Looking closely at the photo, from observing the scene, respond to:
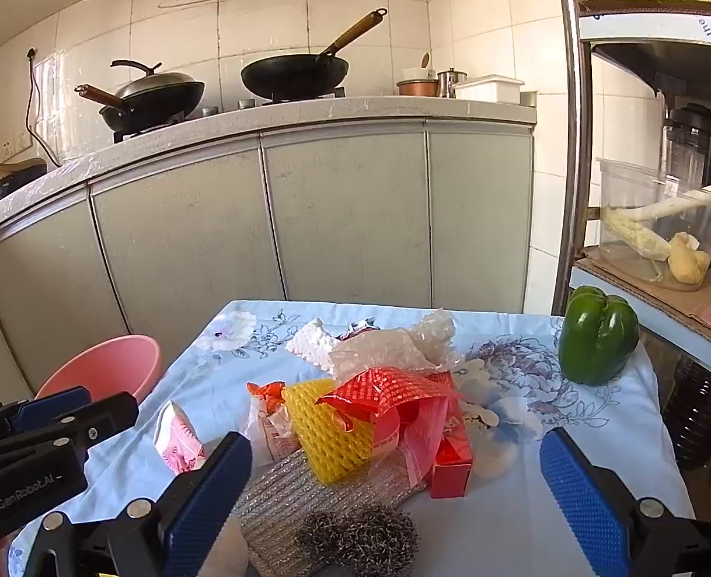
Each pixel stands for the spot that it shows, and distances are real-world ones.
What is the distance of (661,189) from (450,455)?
1.722 ft

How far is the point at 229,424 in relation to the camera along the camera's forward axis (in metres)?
0.29

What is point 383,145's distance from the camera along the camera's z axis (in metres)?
0.79

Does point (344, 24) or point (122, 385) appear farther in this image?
point (344, 24)

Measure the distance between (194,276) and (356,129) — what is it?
0.48 m

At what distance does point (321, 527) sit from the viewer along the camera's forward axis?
15.3 centimetres

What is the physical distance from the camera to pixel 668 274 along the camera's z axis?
0.37 m

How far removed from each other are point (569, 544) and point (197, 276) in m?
0.79

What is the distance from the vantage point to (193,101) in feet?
2.80

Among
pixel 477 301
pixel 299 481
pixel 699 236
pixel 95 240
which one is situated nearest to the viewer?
pixel 299 481

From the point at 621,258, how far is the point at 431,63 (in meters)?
1.22

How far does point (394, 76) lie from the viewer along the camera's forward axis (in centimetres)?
126.0

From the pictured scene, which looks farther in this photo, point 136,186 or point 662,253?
point 136,186

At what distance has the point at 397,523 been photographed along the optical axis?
6.49 inches

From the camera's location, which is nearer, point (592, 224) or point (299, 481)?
point (299, 481)

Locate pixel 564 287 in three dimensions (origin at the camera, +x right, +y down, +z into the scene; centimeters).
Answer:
(32.6, -0.9, 49.9)

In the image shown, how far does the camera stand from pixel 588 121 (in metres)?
0.39

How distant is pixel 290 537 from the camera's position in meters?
0.18

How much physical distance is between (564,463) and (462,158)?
0.91 m

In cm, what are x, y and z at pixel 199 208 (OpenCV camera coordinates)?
(-33.3, -17.5, 70.3)

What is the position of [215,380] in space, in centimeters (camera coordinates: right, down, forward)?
(-15.1, 9.3, 35.5)

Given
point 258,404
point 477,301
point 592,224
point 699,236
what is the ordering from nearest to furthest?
1. point 258,404
2. point 699,236
3. point 592,224
4. point 477,301

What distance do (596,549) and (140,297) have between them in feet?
2.81
